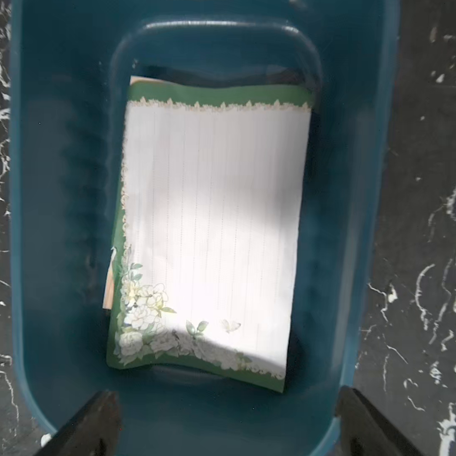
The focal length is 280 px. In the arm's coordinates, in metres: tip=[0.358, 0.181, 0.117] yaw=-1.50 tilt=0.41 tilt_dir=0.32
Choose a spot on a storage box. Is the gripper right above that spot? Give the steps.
Storage box: pixel (46, 206)
Going straight down, the gripper lands at: (244, 319)
Error right in the image ≈ -0.103 m
Error up in the image ≈ 0.064 m
Image right, in the arm's axes = (cos(yaw), sin(yaw)) = (cos(-1.50), sin(-1.50)) = (0.071, -0.997)
Image up, in the arm's axes = (-sin(yaw), cos(yaw)) = (0.997, 0.071)
Move = error right · image right + error up · image up = -0.103 · (0.071, -0.997) + 0.064 · (0.997, 0.071) = (0.056, 0.107) m
Goal = tip + move = (0.358, 0.181) + (0.056, 0.107) = (0.414, 0.288) m
Length of the move = √(0.056² + 0.107²) = 0.121 m
Lined up (within 0.02 m)? 0.121 ≥ 0.02, so no
